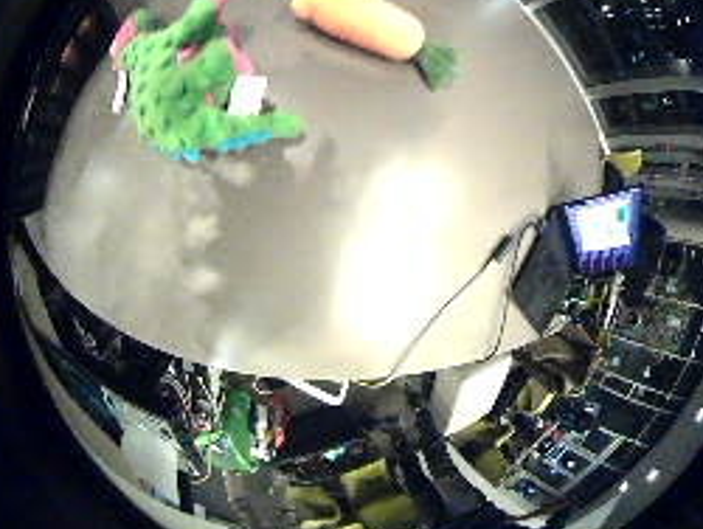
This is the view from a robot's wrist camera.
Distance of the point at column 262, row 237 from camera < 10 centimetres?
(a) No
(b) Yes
a
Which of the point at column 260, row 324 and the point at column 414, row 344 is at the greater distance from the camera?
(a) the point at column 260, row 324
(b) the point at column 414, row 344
b
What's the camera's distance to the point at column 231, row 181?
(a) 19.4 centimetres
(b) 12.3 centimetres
a
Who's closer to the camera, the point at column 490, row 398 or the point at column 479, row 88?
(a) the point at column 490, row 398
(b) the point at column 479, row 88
b
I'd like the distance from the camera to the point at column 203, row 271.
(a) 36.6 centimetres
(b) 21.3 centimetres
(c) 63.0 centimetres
b
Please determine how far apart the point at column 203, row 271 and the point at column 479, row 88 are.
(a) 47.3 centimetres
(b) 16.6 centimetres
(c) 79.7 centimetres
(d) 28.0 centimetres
a
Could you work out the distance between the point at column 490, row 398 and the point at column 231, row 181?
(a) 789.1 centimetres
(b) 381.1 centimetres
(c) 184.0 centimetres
c
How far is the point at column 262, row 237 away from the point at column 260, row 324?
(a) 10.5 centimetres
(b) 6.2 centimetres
a
